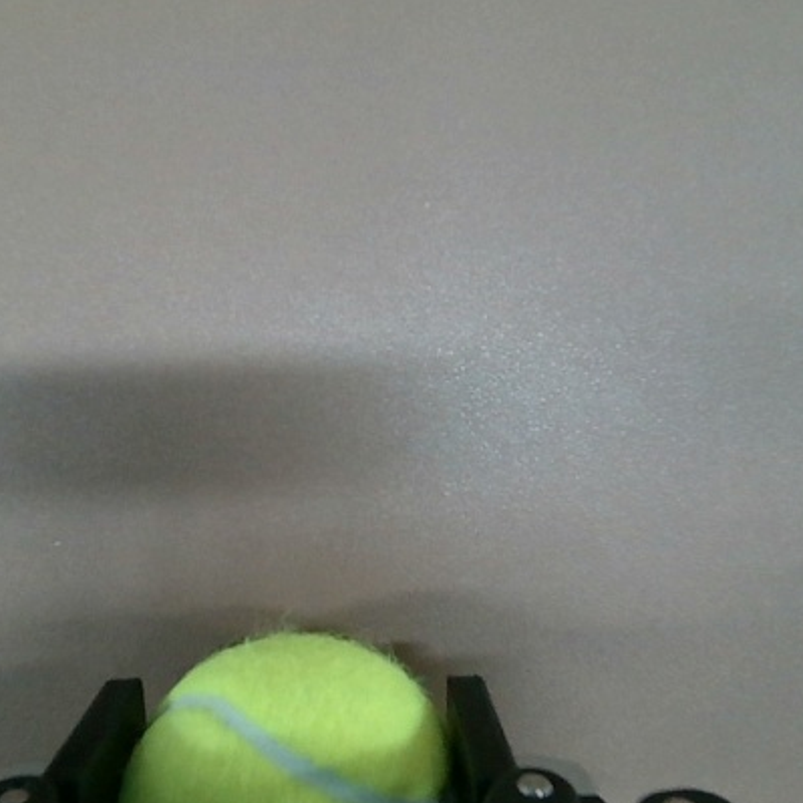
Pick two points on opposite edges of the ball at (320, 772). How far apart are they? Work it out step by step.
Real span ~ 5.2 cm
Edges: (125, 772), (447, 772)
Apparent span = 447 - 125 = 322 px
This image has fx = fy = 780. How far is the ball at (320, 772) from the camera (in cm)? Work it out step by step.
Depth = focal length * real span / apparent span = 780 * 5.2 / 322 = 12.6 cm
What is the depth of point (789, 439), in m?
0.174
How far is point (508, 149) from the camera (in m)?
0.170
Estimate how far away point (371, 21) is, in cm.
16.9
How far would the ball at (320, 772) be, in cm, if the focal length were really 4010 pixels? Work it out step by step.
Depth = focal length * real span / apparent span = 4010 * 5.2 / 322 = 64.8 cm
